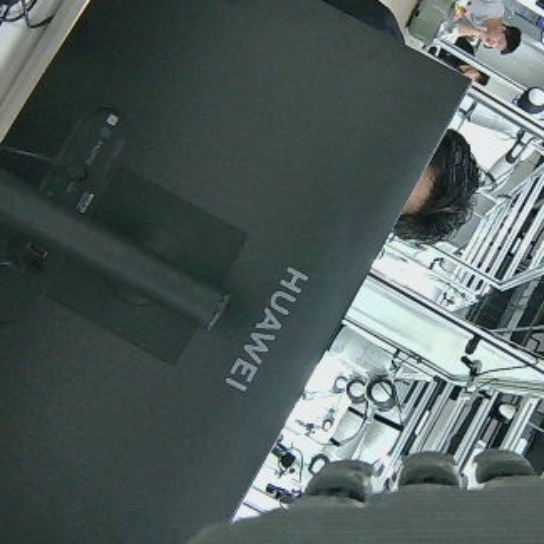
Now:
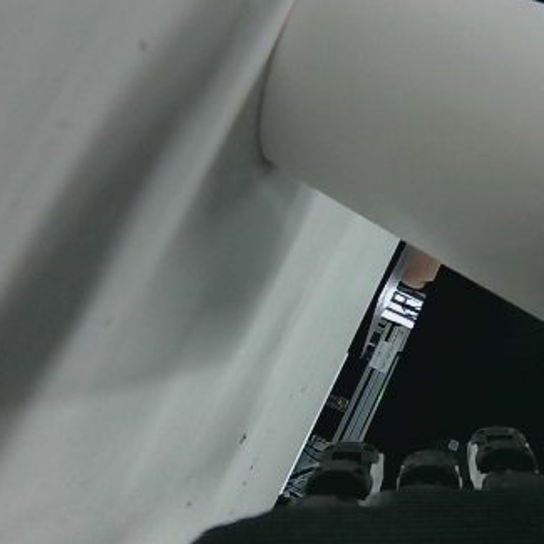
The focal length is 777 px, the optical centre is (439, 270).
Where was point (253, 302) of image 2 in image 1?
out of view
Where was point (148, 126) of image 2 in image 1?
out of view
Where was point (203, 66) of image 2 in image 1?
out of view
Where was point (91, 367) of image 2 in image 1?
out of view
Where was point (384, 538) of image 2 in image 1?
on the gripper
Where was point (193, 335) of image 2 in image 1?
out of view
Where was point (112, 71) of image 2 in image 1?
out of view
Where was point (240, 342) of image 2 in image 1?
out of view
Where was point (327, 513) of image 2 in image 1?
on the gripper
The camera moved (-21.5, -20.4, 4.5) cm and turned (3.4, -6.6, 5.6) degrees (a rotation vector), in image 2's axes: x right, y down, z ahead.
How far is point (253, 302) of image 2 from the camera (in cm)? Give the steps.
Same point in image 1: out of view, so can't triangulate
Estimated depth ≈ 22.1 cm
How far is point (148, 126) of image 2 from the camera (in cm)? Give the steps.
Same point in image 1: out of view, so can't triangulate
Estimated depth ≈ 12.2 cm
